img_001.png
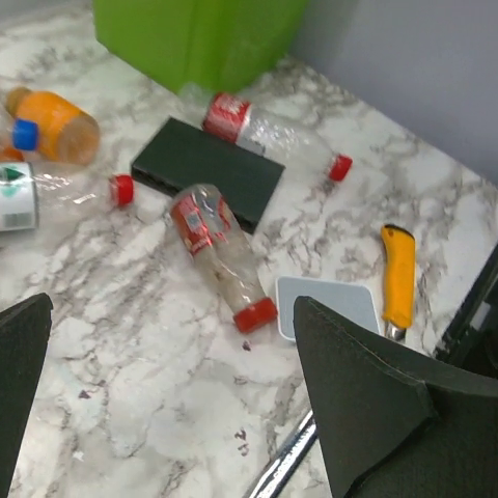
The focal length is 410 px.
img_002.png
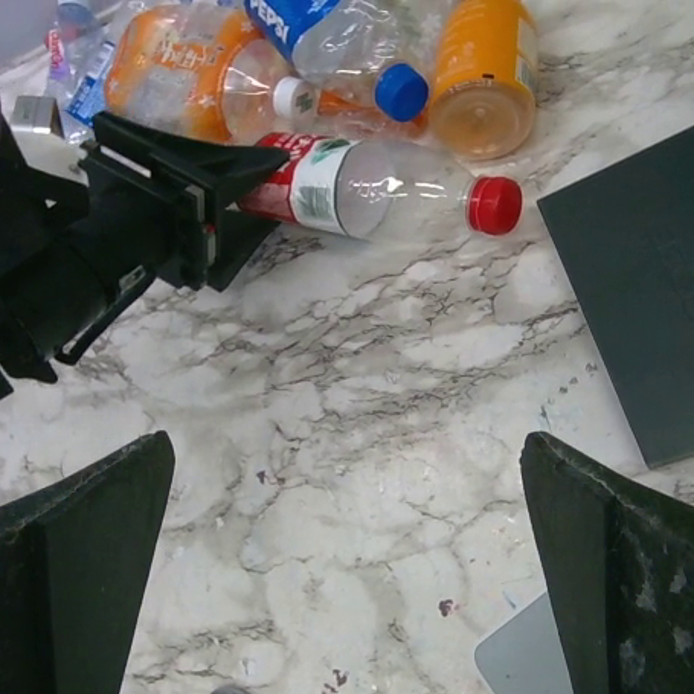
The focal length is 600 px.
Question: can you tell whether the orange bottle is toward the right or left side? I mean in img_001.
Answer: left

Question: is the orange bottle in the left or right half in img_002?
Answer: right

